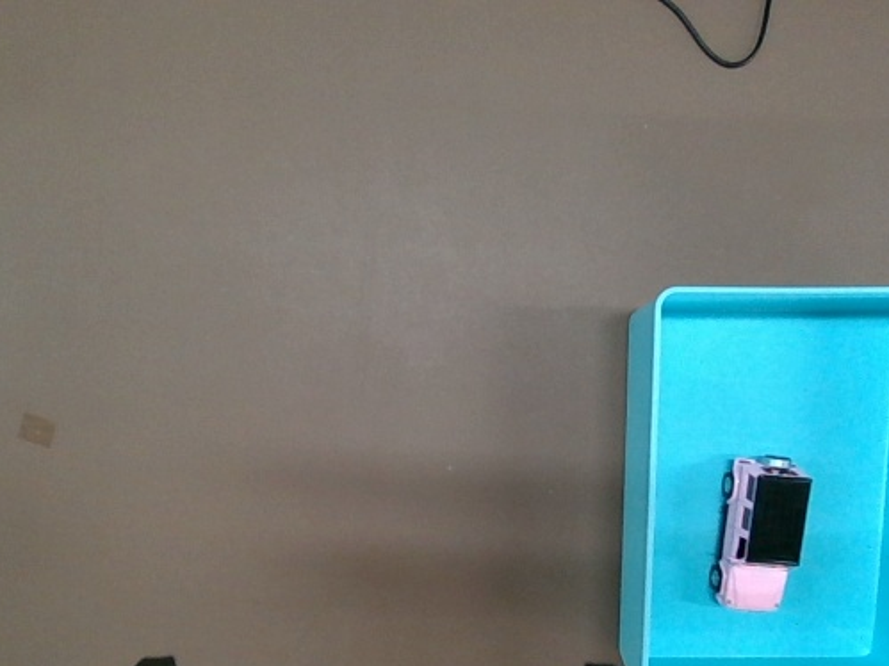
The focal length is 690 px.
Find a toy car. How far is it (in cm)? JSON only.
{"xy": [766, 490], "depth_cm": 52.6}
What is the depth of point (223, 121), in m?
0.55
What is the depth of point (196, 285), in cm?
56.8
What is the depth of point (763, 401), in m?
0.57
